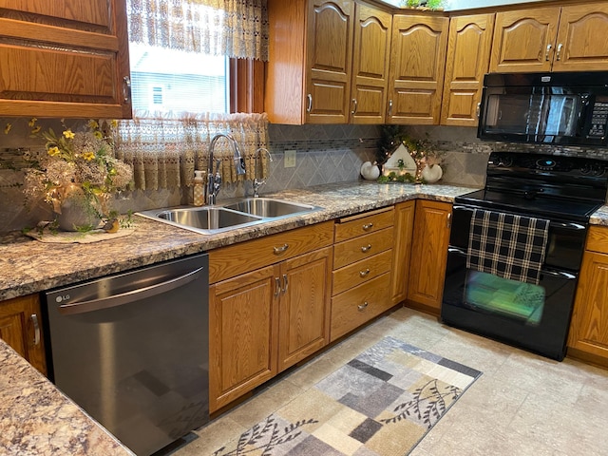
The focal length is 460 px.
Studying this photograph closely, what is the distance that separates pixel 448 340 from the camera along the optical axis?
3.06 meters

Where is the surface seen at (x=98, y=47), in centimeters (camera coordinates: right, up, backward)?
(-77, 68, -171)

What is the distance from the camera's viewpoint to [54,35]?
5.21ft

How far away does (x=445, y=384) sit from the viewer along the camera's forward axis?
100.0 inches

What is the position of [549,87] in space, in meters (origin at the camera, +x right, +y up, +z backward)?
(1.55, 0.89, -2.89)

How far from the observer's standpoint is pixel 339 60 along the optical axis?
2.86 meters

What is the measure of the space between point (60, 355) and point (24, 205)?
0.78 m

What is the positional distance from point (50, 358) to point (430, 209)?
2520 millimetres

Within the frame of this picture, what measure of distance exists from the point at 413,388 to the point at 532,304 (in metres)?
1.00

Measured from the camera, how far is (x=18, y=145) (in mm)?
1899

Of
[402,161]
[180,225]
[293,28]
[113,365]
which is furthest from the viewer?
[402,161]

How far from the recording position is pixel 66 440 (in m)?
0.76

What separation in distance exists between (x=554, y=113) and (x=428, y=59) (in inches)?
37.3

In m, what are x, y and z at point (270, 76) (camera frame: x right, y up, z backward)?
(-0.21, 0.93, -2.80)

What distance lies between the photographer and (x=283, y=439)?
206 cm

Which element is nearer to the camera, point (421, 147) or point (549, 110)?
point (549, 110)

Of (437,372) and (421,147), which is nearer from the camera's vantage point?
(437,372)

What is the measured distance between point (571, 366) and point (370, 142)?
2182mm

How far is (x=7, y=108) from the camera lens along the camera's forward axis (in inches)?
60.5

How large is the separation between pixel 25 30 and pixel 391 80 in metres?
2.44

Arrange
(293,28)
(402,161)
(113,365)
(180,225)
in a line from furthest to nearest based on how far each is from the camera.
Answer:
(402,161) → (293,28) → (180,225) → (113,365)

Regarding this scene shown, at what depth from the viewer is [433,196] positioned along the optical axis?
10.5 feet

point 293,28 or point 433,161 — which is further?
point 433,161
